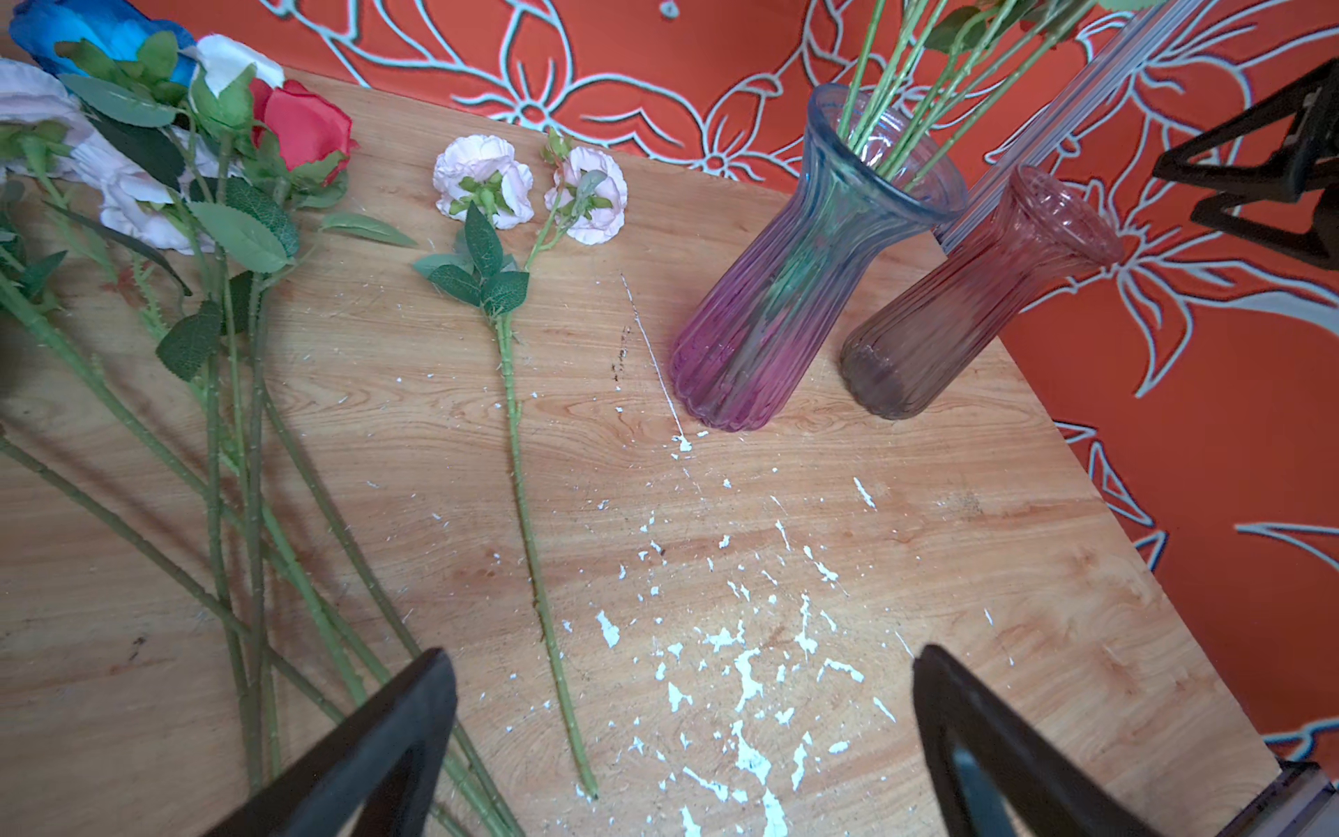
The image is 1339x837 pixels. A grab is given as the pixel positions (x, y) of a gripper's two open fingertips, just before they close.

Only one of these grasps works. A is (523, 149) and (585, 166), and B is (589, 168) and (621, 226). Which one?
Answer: B

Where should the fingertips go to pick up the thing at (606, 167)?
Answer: [[550, 181], [637, 207]]

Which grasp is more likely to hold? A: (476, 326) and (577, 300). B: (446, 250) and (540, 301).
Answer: B

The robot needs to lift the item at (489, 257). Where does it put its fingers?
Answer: [[421, 318], [534, 294]]

